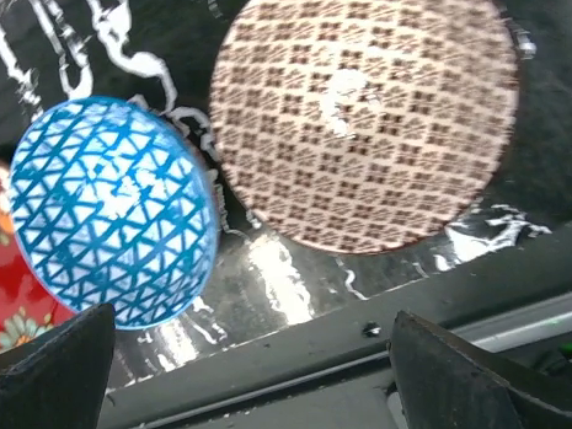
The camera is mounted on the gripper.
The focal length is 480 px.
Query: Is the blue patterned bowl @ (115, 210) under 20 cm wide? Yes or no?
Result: Yes
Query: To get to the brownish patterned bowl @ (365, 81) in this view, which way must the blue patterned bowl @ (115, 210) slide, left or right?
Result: Right
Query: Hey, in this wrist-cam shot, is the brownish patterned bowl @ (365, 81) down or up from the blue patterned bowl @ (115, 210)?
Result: Up
